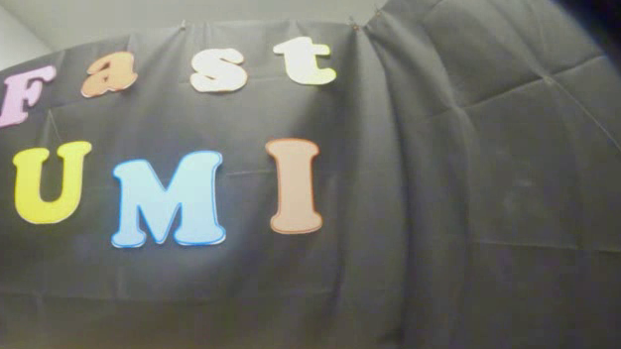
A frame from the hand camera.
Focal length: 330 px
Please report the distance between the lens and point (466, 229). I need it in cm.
around 72.0 cm

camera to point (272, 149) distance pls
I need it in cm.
around 89.5 cm

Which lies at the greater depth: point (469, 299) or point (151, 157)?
point (151, 157)

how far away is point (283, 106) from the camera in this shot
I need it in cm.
around 94.6 cm

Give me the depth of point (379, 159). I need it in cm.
around 90.6 cm

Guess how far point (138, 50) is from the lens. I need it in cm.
around 93.5 cm

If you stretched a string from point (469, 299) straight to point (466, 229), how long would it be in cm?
around 17.9 cm

